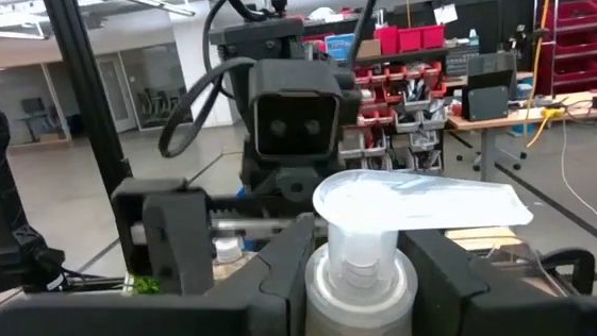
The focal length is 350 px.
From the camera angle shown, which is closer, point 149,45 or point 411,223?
point 411,223

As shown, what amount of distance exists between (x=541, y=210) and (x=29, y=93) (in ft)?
21.620

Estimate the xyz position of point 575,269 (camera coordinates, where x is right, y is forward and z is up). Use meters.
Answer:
(0.485, 0.570, -0.178)

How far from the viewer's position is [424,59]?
2.017 meters

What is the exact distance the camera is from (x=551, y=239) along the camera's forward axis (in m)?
2.095

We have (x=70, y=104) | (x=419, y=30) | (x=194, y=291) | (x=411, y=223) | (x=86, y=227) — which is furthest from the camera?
(x=70, y=104)

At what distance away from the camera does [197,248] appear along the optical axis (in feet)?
0.579

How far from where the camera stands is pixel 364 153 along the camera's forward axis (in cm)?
220.8

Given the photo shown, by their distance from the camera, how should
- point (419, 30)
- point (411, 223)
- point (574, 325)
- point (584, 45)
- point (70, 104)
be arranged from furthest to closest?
point (70, 104) → point (584, 45) → point (419, 30) → point (411, 223) → point (574, 325)

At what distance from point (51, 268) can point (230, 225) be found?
714 millimetres

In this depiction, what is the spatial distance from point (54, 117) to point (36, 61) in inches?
32.88

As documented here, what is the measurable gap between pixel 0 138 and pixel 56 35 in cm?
23.7

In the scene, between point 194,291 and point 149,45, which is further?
point 149,45

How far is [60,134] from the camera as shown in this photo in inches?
213.77

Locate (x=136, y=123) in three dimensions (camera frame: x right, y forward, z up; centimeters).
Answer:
(-275.3, 593.9, 75.5)

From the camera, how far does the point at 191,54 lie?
566.9cm

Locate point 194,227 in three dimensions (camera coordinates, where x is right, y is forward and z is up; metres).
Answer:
(-0.053, 0.176, -0.030)

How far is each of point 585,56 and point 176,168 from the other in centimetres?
550.1

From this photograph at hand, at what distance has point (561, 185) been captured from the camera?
9.067ft

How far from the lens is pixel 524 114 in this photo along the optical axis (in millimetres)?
2017

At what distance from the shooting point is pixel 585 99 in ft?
6.692

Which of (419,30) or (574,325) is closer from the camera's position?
(574,325)

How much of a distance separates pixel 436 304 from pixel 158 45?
20.887 ft
